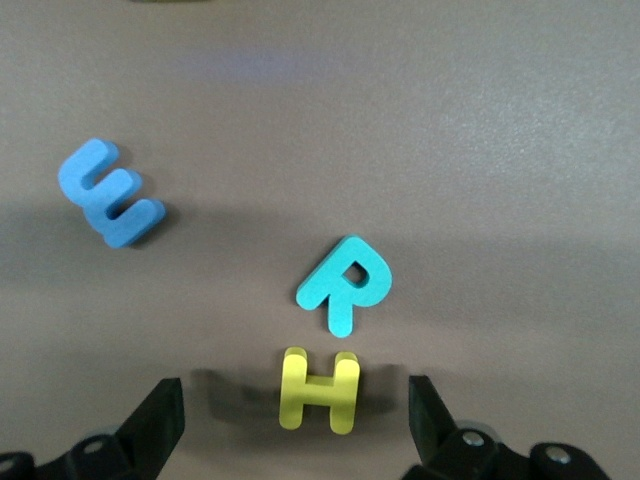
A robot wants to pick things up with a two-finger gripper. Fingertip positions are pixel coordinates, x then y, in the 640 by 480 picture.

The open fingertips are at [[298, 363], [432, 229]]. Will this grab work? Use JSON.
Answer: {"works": false, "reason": "blocked"}

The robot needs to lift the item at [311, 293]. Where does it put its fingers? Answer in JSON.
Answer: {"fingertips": [[298, 242], [393, 322]]}

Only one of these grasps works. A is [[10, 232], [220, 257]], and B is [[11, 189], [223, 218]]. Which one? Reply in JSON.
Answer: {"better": "B", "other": "slips"}

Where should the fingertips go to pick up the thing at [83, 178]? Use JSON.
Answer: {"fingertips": [[73, 231], [160, 155]]}

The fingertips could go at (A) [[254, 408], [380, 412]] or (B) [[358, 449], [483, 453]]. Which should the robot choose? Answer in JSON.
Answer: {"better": "A", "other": "misses"}

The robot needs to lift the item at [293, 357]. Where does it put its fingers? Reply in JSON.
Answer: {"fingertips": [[226, 355], [411, 409]]}

